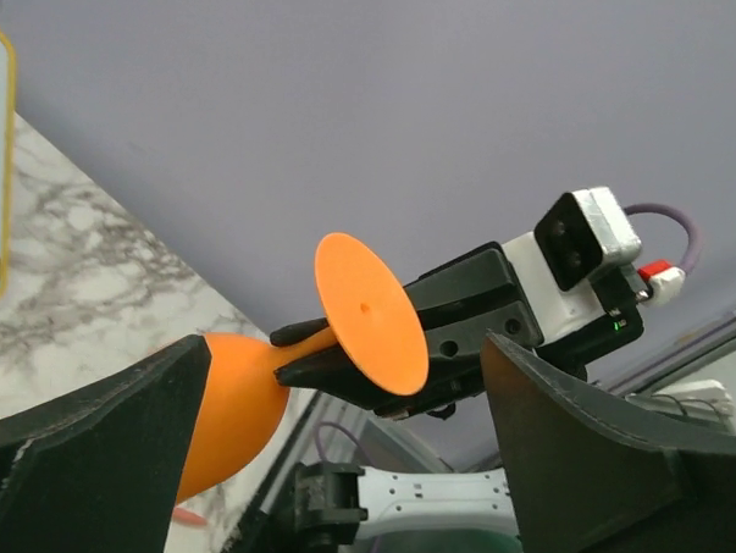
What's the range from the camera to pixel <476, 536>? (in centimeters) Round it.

80 cm

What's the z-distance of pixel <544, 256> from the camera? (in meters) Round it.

0.25 m

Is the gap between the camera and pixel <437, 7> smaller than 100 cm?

Yes

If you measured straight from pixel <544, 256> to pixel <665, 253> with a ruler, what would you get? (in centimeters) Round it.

45 cm

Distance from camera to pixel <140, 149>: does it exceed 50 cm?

Yes

